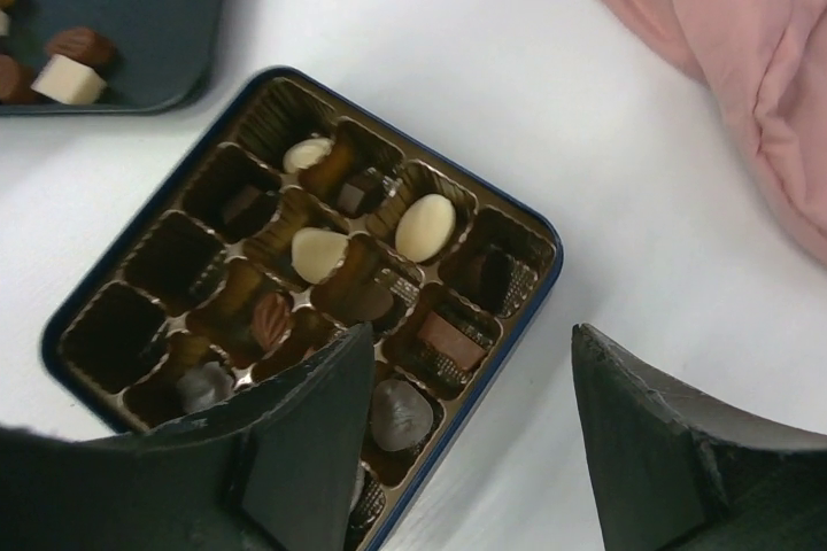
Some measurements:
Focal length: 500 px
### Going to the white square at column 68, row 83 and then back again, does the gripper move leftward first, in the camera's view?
yes

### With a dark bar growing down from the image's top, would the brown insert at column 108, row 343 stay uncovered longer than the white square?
yes

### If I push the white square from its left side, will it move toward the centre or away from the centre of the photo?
toward the centre

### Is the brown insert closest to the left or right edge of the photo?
left

